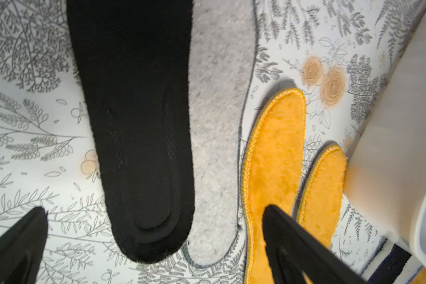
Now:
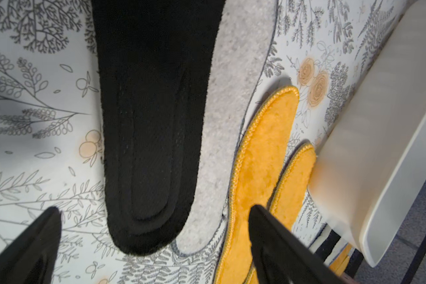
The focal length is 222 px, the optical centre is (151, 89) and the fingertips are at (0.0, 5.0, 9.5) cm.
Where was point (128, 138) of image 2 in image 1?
[121, 154]
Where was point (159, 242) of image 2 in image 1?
[165, 250]
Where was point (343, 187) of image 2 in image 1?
[383, 188]
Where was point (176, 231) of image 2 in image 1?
[182, 240]
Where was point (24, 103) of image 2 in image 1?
[32, 133]
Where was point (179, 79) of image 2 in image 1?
[161, 98]
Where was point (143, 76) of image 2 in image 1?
[126, 100]
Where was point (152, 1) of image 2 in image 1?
[123, 38]
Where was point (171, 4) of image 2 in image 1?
[140, 37]
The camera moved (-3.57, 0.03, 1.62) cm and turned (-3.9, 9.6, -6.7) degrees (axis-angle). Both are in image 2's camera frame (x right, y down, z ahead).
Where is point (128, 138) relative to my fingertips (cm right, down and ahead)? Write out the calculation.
In image 1: (121, 154)
Lens distortion: small
Without the rotation = (121, 154) rotated by (3.9, -9.6, 6.7) degrees = (76, 134)
Parallax in x = 76 - 128 = -52 px
Pixels from centre = 76 - 151 = -75 px
Depth = (focal length · move right - pixels from centre · move ahead) / parallax = (222 · (-3.57) - (-75) · 1.62) / (-52) = (-792.54 - (-121.5)) / (-52) = -671.04 / (-52) = 12.9 cm
Right of the camera ≈ -1.4 cm
Down from the camera ≈ 2.6 cm
From the fingertips = (right, down, depth) - fingertips = (-1.4, 2.6, 12.9) - (0.0, 5.0, 9.5) = (-1.4, -2.4, 3.4) cm
Would closing now pinch that exact spot? no
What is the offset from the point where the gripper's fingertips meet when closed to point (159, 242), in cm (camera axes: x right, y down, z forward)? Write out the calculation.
In image 1: (165, 250)
Lens distortion: small
Without the rotation = (165, 250) rotated by (3.9, -9.6, 6.7) degrees = (111, 228)
Parallax in x = 111 - 159 = -48 px
Pixels from centre = 111 - 151 = -40 px
Depth = (focal length · move right - pixels from centre · move ahead) / parallax = (222 · (-3.57) - (-40) · 1.62) / (-48) = (-792.54 - (-64.8)) / (-48) = -727.74 / (-48) = 15.2 cm
Right of the camera ≈ 0.5 cm
Down from the camera ≈ 9.8 cm
From the fingertips = (right, down, depth) - fingertips = (0.5, 9.8, 15.2) - (0.0, 5.0, 9.5) = (0.5, 4.8, 5.7) cm
Would closing now pinch that exact spot? no
